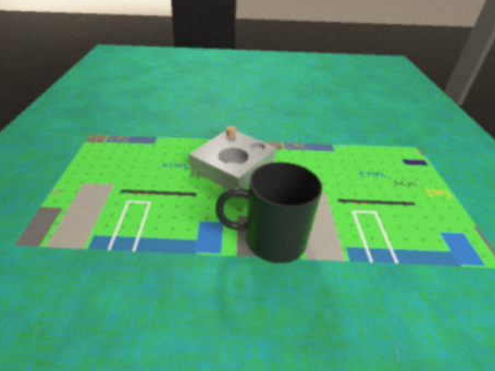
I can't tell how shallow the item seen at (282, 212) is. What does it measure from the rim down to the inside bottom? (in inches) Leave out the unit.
3.5

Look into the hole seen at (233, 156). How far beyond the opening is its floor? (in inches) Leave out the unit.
0.6

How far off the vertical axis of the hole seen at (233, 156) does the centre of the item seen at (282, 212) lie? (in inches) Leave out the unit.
5.9

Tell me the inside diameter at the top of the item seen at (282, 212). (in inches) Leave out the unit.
2.9

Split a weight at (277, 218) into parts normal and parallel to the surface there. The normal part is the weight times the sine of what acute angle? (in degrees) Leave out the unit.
1

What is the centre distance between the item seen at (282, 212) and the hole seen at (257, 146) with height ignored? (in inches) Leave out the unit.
6.6

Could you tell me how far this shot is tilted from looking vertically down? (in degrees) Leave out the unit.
51

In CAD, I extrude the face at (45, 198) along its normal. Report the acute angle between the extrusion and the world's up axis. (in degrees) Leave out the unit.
1

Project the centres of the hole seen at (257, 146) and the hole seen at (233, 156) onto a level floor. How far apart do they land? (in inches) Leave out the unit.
1.9

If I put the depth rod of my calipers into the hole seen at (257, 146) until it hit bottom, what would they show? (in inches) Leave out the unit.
0.2

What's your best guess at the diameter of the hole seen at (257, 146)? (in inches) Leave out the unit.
0.9

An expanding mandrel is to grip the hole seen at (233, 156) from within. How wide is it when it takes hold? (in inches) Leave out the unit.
1.9

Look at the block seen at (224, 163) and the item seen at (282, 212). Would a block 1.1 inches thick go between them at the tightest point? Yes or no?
Yes.

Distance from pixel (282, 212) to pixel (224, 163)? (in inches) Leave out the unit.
7.0

